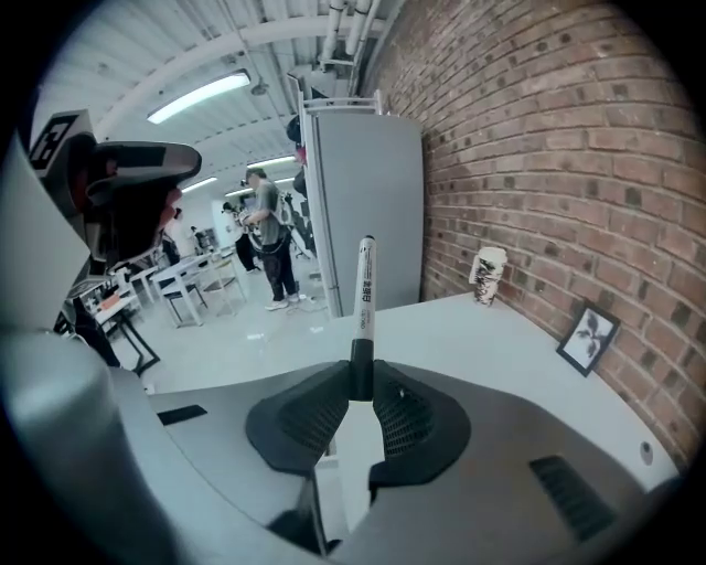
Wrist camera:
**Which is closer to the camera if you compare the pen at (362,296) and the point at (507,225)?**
The pen at (362,296)

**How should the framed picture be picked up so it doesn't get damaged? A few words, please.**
Gently, by the frame's edges.

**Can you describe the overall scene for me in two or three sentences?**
A gripper is at work in a bright indoor workspace with a brick wall on the right and long ceiling lights overhead. A white tabletop with a couple of small items runs along the wall, beside a tall grey cabinet-like unit. In the background on the left, people are standing among tables on a shiny pale floor.

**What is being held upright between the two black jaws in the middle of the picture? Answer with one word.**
Marker

